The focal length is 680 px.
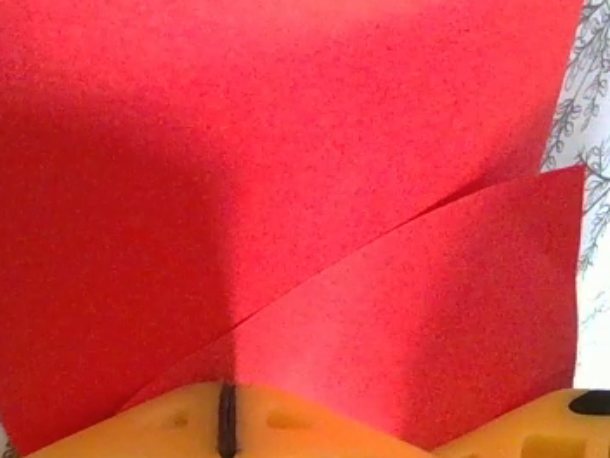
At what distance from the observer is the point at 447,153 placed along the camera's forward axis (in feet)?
0.36

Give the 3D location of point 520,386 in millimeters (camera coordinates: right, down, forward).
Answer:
(39, 28, 133)

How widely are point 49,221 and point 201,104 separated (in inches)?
0.81

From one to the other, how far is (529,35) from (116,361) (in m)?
0.08

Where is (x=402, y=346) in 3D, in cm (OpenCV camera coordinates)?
(1.6, 1.9, 11.6)

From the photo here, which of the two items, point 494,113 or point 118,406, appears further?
point 494,113

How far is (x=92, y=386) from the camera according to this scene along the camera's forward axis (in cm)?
7.7

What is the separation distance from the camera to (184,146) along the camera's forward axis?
0.238ft

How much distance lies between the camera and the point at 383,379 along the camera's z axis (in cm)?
11.6

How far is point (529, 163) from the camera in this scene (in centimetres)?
13.2

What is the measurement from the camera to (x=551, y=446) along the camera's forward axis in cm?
12.6

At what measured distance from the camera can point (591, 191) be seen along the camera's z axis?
161 millimetres

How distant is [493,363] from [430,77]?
0.06 metres

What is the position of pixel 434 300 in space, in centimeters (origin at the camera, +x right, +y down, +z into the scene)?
(2.1, 1.1, 11.6)

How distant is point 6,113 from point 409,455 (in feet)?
0.17

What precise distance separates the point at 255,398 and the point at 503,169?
0.07 metres

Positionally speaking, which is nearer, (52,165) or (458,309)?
(52,165)

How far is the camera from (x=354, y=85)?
0.09 meters

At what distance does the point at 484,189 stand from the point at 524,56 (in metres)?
0.02

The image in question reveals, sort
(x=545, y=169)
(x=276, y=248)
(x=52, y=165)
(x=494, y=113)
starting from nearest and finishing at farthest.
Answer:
(x=52, y=165), (x=276, y=248), (x=494, y=113), (x=545, y=169)

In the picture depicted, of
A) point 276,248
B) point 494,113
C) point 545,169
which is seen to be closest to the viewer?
point 276,248

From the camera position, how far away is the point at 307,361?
0.10m

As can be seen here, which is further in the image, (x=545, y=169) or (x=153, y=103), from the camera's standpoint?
(x=545, y=169)
